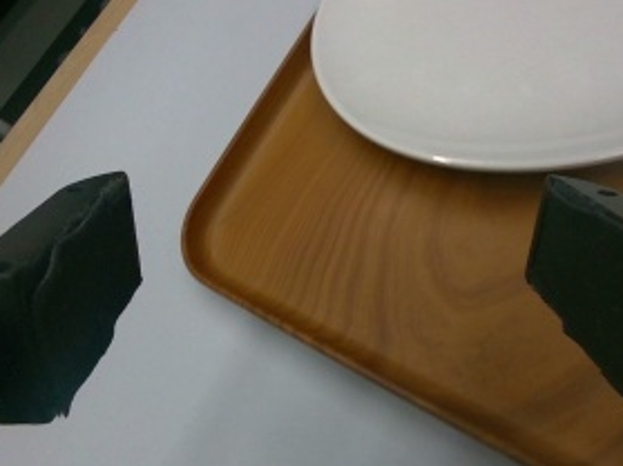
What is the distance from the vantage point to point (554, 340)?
145 millimetres

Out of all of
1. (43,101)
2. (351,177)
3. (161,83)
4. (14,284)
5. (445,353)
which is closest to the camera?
(14,284)

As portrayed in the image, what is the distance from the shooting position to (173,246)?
241mm

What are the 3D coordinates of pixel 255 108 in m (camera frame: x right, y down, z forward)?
(-0.028, -0.063, 0.242)

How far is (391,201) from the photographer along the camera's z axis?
19.2cm

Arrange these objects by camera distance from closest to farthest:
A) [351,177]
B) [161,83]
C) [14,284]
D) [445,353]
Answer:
[14,284]
[445,353]
[351,177]
[161,83]

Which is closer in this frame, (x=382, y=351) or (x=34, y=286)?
(x=34, y=286)

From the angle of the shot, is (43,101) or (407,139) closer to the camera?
(407,139)

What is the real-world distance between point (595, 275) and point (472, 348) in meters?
0.076

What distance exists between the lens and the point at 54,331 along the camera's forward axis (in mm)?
71

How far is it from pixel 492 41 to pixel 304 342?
0.484 ft

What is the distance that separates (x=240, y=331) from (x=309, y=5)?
0.198 m

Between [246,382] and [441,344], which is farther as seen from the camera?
[246,382]

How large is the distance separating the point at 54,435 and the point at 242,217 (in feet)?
0.429

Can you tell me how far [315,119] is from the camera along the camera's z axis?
0.763ft

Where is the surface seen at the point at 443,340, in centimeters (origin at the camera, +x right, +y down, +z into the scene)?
(4.3, 3.5, 15.9)

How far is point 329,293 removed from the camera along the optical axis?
0.185 meters

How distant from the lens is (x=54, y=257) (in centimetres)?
7.1

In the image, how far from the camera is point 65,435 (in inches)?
8.49

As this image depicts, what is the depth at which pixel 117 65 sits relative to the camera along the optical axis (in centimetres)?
35.9

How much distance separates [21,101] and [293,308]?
165.6cm

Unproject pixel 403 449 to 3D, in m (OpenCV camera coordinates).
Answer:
(0.029, 0.068, 0.154)
